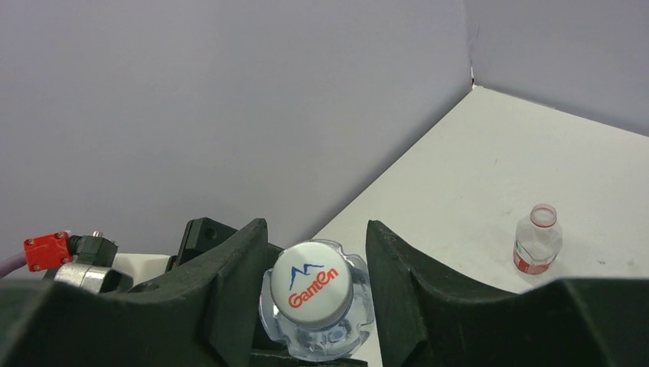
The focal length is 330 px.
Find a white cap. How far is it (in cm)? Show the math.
Position in the image: (311, 277)
Edge pixels: (302, 242), (319, 327)
Apparent size = sqrt((319 - 302)**2 + (327 - 242)**2) = 87 px
Physical size ~ 3.3 cm
Depth = focal length * physical size / apparent size = 330 * 3.3 / 87 = 12.5 cm
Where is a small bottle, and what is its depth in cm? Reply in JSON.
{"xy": [539, 241], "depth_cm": 48.2}
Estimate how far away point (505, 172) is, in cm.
70.5
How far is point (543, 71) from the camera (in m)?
0.71
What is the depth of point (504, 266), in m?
0.59
